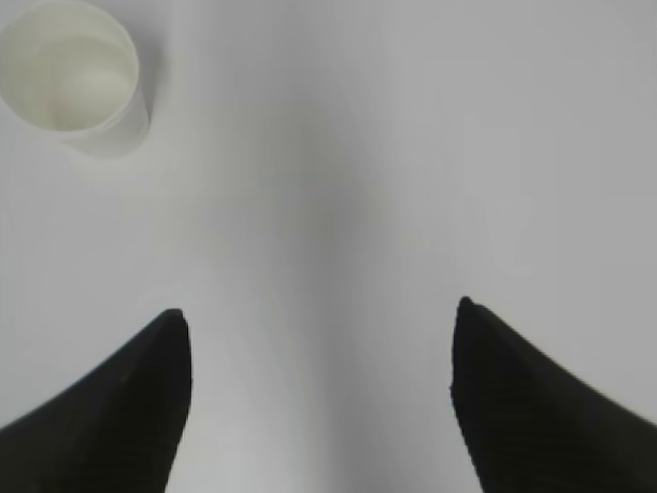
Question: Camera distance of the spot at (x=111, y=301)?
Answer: 34.6 cm

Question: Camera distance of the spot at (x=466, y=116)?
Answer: 40.3 cm

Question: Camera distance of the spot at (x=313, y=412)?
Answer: 35.7 cm

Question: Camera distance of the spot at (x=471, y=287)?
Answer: 38.5 cm

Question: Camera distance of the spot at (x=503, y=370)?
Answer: 9.9 cm

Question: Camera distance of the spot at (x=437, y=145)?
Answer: 39.5 cm

